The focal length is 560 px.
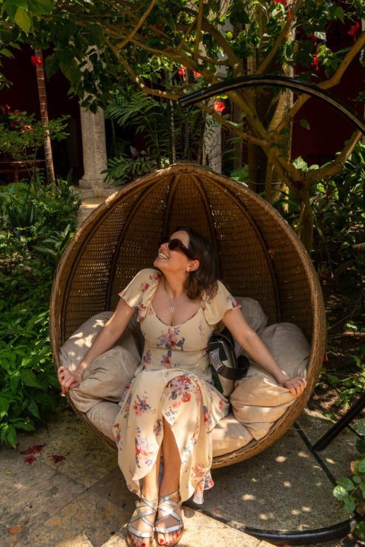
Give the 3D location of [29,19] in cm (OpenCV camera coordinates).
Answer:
(-40, -66, 146)

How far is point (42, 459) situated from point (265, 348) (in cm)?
124

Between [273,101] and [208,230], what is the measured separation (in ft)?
4.57

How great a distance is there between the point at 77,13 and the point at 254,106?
1.29 meters

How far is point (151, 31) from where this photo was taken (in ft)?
12.3

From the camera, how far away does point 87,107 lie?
4411mm

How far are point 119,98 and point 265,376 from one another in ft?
12.5

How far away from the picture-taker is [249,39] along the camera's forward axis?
4.10m

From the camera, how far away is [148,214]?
134 inches

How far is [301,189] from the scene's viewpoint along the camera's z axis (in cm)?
338

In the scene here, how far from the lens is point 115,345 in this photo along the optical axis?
2940 millimetres

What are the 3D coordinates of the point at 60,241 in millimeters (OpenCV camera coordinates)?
(-1067, -278, 4879)

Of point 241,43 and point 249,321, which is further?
point 241,43

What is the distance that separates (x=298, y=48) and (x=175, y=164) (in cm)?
136

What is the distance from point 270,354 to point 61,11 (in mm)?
2484

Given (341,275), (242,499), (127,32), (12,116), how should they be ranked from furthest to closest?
(12,116), (341,275), (127,32), (242,499)

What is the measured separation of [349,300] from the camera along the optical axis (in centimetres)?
418

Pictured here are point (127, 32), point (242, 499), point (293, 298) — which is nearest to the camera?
point (242, 499)

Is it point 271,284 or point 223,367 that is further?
point 271,284

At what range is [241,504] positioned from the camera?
238cm

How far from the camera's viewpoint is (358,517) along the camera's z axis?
2.25m

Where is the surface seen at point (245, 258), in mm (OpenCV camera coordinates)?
(377, -89, 3315)

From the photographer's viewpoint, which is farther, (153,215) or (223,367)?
(153,215)
